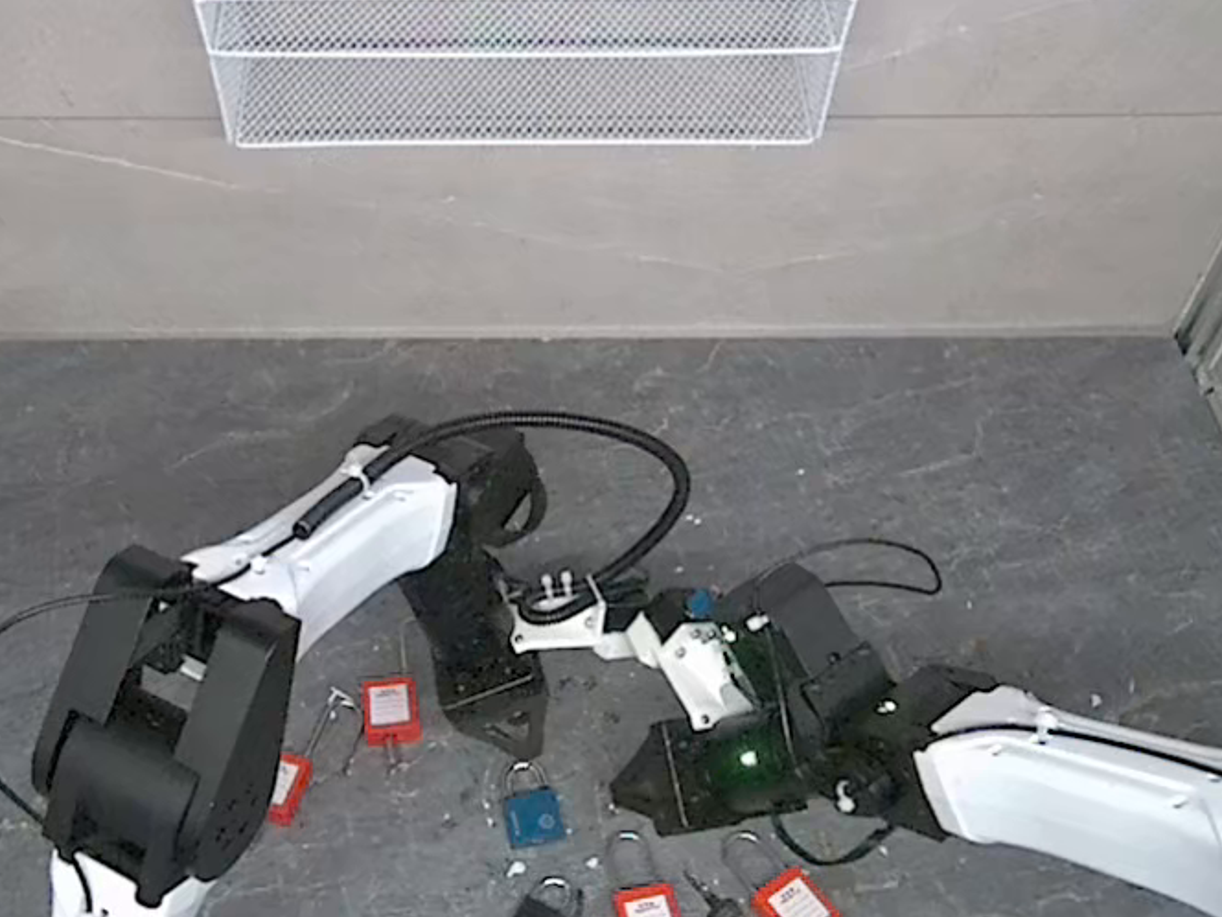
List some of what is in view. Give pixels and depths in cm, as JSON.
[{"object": "blue padlock", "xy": [536, 814], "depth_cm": 93.0}]
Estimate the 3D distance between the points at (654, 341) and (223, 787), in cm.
75.5
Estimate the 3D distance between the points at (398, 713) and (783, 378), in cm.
48.2
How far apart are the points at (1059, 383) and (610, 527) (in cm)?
44.4
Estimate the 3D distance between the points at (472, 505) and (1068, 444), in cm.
64.2
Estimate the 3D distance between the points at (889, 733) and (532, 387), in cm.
60.7
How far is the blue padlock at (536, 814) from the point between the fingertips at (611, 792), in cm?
7.1
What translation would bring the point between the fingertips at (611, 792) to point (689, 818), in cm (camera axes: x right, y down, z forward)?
3.7, -1.1, -10.5
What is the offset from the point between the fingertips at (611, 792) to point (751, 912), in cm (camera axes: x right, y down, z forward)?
9.4, 8.1, 0.7
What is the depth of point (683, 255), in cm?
120.0
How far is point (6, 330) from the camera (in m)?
1.266
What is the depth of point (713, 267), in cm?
121.6
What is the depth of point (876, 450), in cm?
115.7
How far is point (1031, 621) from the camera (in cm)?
104.7
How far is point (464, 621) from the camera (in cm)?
85.0
